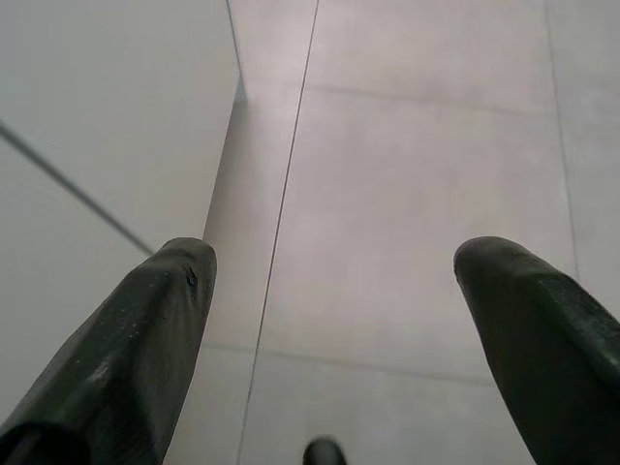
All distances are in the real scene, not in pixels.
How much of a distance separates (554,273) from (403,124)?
2.659ft

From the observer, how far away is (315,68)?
87.3 centimetres

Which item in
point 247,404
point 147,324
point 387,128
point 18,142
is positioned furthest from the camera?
point 387,128

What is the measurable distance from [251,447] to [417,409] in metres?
0.277

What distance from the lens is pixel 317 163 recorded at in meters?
0.796

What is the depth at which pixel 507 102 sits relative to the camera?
0.861m

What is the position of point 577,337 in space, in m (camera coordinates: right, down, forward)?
(0.042, 0.017, 0.061)

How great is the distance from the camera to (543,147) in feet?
2.725

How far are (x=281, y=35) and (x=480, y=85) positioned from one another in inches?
18.22

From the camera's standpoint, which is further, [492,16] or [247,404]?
[492,16]

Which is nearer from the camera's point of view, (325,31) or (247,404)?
(247,404)

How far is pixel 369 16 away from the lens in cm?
92.5

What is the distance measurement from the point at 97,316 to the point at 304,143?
0.771 m

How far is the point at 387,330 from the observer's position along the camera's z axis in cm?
68.8

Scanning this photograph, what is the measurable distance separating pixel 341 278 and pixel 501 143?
45.5 centimetres

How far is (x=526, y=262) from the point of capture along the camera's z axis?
0.081 meters

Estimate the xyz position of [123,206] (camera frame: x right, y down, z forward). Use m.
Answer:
(-0.197, -0.026, 0.409)

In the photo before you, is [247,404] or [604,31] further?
[604,31]

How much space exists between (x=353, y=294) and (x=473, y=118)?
0.471 m

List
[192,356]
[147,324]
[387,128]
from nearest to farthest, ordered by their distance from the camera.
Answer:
[147,324], [192,356], [387,128]

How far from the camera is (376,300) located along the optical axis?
704mm

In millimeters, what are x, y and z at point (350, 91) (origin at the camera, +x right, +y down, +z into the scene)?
(81, -306, 856)

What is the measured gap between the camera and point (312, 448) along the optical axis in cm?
62.4
